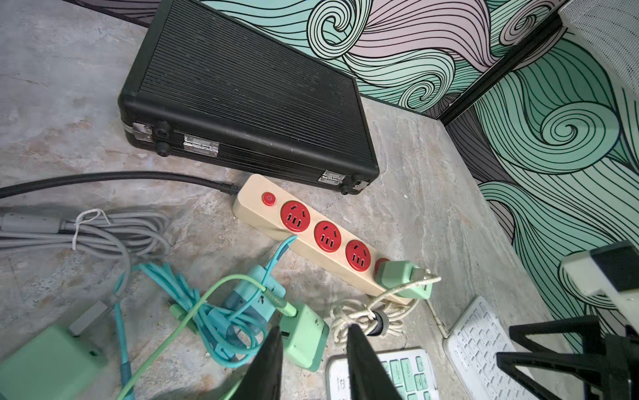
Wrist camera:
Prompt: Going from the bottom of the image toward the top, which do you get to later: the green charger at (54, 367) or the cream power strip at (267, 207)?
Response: the cream power strip

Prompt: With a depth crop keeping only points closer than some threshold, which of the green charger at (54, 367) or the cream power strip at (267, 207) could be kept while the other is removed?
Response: the green charger

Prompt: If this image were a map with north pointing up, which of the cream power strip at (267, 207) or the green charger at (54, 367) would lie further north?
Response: the cream power strip

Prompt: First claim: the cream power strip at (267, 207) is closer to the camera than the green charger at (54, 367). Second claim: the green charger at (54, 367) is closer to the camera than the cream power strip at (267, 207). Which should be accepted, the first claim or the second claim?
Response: the second claim

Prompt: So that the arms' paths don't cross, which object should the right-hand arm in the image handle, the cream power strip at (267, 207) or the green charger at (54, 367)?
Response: the cream power strip

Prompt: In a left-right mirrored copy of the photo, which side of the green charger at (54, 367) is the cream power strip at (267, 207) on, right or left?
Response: left

